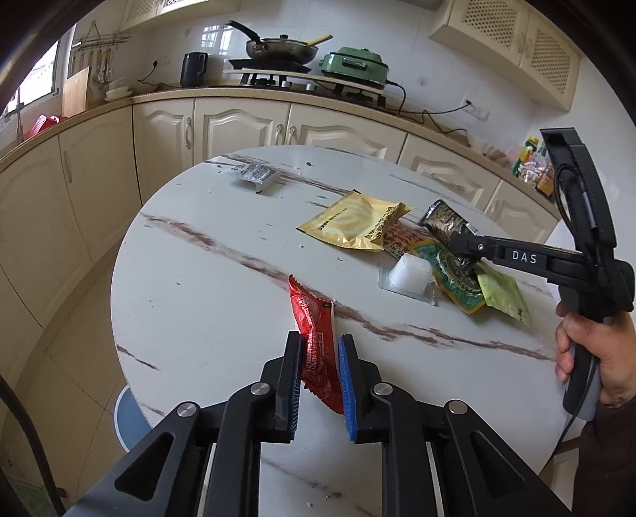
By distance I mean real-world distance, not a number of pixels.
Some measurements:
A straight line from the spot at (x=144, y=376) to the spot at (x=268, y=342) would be 8.8 cm long.
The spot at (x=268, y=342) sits 16.4 cm from the camera.
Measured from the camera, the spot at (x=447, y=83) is 93.3 cm away.
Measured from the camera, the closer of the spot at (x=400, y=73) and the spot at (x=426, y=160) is the spot at (x=426, y=160).
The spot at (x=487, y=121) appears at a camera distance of 101.7 cm.
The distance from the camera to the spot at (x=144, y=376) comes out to 12.4 cm.
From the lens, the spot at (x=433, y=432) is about 6.5 cm away.
